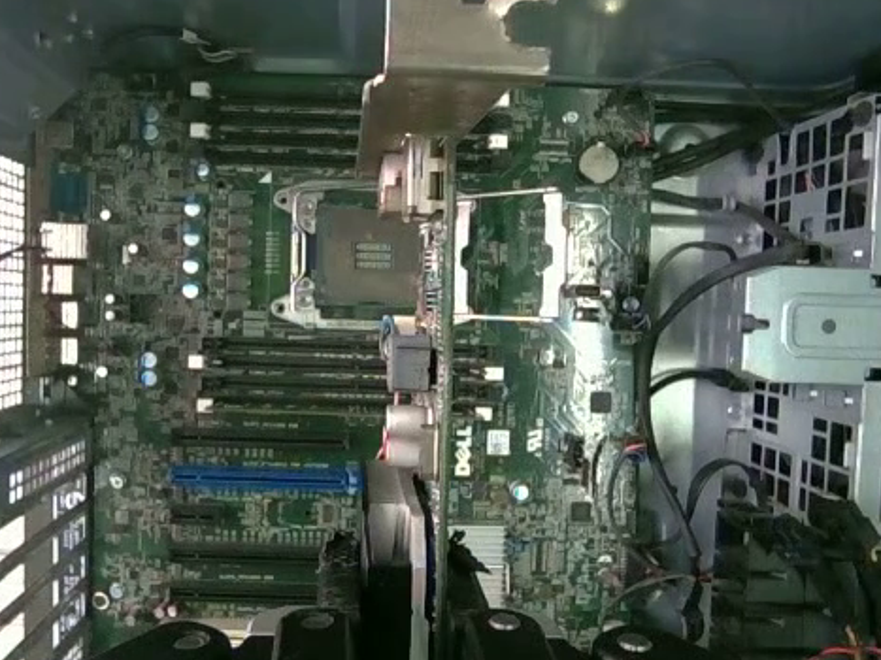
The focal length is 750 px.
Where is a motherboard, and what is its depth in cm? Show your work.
Position in the image: (244, 278)
Edges: (65, 362), (631, 355)
Size in the image = √((631 - 65)² + (362 - 355)²) = 566 px
Actual size ≈ 28.9 cm
Distance = focal length × actual size / size in the image = 750 × 28.9 / 566 = 38.3 cm
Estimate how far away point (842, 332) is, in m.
0.305
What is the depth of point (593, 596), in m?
0.391
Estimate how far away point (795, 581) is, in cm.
31.6
